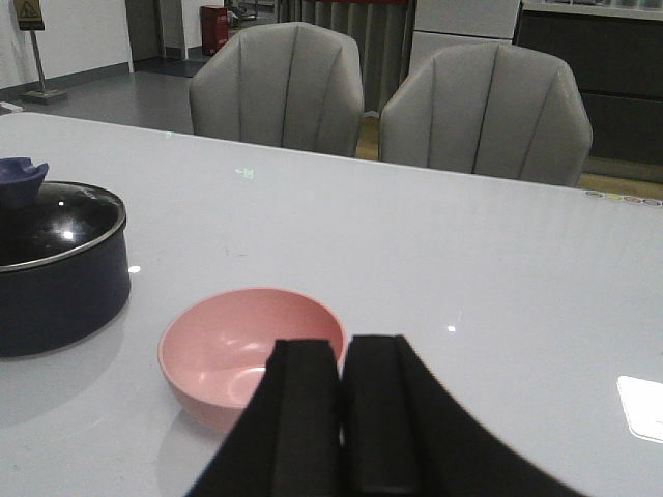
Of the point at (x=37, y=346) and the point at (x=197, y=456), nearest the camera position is the point at (x=197, y=456).
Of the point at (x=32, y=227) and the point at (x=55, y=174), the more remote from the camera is the point at (x=55, y=174).
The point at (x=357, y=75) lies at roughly 131 centimetres from the camera.
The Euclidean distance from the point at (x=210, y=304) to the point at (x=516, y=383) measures 26 centimetres.
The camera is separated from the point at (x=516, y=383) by 43 centimetres.
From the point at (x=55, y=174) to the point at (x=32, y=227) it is 41 centimetres.
